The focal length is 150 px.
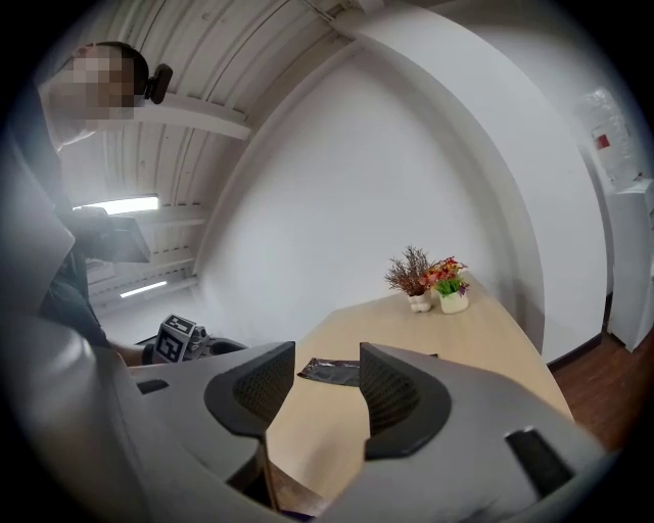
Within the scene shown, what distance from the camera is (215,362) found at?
0.061 meters

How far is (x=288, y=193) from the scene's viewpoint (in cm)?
126.6

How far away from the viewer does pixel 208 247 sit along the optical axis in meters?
2.431

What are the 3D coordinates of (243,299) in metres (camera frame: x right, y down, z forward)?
(-1.267, 0.560, 2.095)

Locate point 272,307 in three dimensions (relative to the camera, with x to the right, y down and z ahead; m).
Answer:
(-0.679, 0.551, 1.753)

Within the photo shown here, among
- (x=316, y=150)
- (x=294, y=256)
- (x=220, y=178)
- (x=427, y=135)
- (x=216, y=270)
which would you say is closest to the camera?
(x=427, y=135)

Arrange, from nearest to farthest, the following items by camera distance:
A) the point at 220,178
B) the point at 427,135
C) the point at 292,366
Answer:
the point at 292,366, the point at 427,135, the point at 220,178

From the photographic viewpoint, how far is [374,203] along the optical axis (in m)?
0.943

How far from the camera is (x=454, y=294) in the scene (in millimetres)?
447

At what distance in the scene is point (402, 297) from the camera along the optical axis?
0.865 meters

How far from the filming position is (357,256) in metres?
1.082

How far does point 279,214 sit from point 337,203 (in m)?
0.607

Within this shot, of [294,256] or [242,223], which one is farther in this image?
[242,223]

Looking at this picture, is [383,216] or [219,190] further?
[219,190]

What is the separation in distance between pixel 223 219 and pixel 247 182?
2.608ft

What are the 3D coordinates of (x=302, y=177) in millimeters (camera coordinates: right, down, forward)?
(-211, -697, 1158)

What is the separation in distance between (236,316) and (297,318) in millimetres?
1554

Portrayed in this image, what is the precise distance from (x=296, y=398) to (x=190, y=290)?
16.899ft

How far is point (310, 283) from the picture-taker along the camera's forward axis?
135.9 centimetres

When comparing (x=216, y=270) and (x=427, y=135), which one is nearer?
(x=427, y=135)

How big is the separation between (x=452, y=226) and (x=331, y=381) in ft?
3.175

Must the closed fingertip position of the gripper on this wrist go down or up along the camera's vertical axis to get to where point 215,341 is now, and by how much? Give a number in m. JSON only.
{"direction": "down", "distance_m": 0.127}

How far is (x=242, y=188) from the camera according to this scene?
5.180ft

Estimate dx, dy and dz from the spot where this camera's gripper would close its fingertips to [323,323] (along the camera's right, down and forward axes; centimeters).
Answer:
(-3.2, 38.9, 96.3)

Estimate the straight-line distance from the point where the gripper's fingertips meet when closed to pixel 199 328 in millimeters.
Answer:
323

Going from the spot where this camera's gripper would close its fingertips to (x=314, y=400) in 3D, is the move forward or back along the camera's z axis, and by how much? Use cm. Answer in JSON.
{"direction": "forward", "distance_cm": 25.6}

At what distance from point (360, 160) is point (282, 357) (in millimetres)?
1139
